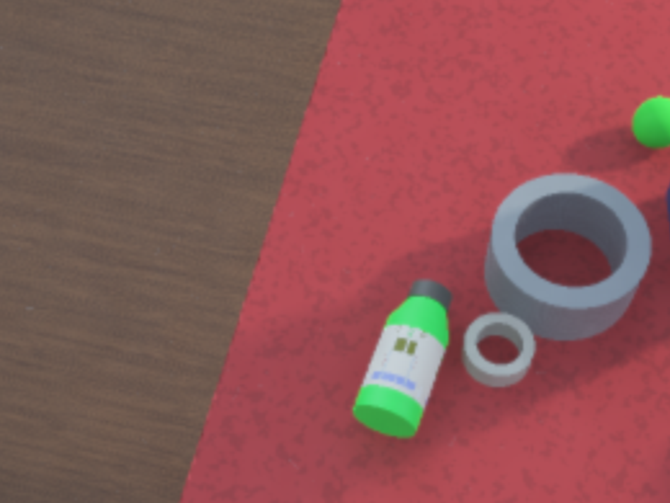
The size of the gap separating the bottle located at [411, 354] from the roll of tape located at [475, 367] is 0.4 inches.
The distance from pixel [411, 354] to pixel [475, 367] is 2.1 inches.
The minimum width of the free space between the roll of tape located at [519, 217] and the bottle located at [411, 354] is 1.2 inches.
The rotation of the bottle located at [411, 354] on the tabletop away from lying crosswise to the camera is 70°.
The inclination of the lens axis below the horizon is 59°.
